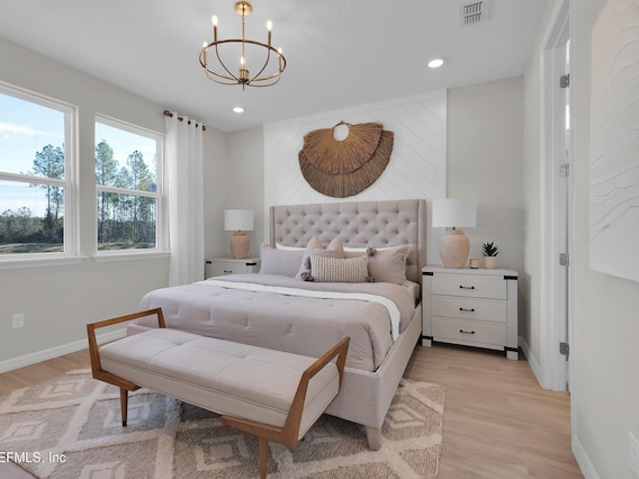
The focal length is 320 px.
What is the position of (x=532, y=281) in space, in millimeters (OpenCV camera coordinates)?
(1753, 349, 2746)

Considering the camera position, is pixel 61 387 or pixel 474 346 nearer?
pixel 61 387

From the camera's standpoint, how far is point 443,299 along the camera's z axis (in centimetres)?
306

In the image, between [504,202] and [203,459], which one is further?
[504,202]

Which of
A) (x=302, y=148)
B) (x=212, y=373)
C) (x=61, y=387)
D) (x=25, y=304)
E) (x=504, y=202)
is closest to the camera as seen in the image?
(x=212, y=373)

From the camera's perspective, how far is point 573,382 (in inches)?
66.2

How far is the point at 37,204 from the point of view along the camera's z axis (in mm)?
2777

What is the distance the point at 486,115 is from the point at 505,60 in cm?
53

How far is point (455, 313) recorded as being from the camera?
3.02 meters

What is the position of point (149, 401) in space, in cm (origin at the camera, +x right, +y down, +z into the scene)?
(-111, 105, 202)

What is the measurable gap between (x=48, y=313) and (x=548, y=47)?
447 cm

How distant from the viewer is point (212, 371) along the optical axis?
4.87 feet

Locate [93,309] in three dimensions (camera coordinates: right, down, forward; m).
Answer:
(-2.26, 0.70, 3.09)

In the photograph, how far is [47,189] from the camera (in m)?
2.84

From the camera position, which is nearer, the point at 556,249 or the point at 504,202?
the point at 556,249

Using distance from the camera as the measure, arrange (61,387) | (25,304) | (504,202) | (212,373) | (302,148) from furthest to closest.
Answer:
(302,148), (504,202), (25,304), (61,387), (212,373)

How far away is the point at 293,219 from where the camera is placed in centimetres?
421

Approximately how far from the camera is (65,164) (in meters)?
2.95

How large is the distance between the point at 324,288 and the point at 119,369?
1.47 meters

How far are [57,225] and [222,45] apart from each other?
224cm

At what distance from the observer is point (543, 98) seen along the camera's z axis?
7.75 feet

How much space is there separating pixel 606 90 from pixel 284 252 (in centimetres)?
269

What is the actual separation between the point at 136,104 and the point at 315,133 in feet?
6.89
